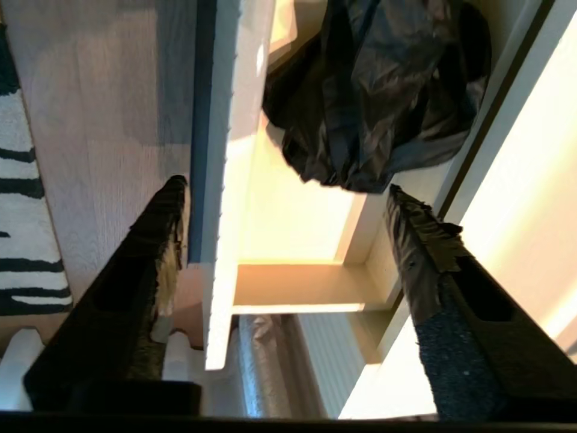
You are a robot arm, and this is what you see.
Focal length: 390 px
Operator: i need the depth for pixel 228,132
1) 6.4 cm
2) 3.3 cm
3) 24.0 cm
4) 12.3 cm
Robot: 3
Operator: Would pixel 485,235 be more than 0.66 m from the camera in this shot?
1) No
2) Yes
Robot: 1
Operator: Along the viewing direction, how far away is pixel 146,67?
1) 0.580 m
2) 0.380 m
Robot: 1
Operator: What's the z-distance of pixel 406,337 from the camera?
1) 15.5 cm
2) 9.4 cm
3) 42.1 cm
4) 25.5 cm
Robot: 3
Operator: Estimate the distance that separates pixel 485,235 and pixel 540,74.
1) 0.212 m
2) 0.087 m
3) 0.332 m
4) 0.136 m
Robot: 4
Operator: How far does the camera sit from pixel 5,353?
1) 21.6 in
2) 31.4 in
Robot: 2
